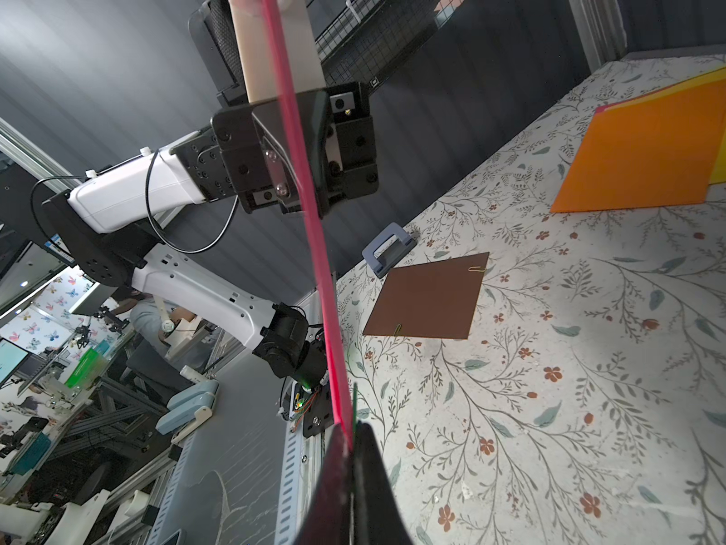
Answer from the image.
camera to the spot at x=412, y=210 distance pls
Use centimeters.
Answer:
75.8 centimeters.
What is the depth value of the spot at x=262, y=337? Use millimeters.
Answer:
464 millimeters.
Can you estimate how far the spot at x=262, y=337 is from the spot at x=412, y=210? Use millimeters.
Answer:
466 millimeters.
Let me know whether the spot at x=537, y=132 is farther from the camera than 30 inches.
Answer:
No.
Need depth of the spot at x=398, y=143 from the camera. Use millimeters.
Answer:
681 millimeters.
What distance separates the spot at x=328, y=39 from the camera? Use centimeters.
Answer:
55.0 centimeters.
